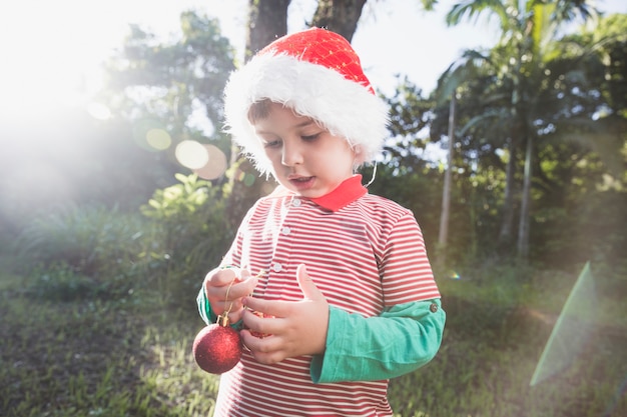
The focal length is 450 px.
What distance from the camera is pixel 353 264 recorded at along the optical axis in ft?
3.63

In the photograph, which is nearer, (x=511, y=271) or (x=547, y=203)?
(x=511, y=271)

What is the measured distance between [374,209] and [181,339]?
12.3ft

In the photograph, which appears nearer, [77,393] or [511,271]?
[77,393]

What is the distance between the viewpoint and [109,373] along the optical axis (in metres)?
3.31

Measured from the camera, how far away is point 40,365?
3584 mm

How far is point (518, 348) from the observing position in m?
5.39

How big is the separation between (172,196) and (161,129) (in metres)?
9.93

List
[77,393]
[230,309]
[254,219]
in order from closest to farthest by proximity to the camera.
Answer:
1. [230,309]
2. [254,219]
3. [77,393]

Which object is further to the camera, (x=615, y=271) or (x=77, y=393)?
(x=615, y=271)

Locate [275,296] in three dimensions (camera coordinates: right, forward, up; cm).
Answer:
(-9, 110, -21)

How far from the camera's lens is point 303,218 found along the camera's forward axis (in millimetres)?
1200

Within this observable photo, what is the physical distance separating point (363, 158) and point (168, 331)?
3.86 m

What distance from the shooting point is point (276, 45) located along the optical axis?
53.6 inches

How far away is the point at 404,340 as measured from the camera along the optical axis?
970 millimetres

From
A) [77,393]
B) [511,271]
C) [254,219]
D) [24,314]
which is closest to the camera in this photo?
[254,219]

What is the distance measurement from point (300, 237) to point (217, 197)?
5520 millimetres

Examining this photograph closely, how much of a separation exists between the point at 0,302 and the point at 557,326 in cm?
710

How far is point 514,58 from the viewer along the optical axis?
527 inches

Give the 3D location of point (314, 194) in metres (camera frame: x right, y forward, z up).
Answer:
(0.00, 1.21, 0.04)

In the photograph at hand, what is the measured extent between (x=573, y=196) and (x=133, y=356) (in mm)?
16525

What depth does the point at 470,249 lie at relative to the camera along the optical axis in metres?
11.9

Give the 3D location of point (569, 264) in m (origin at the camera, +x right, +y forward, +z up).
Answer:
(7.55, 13.30, -1.66)
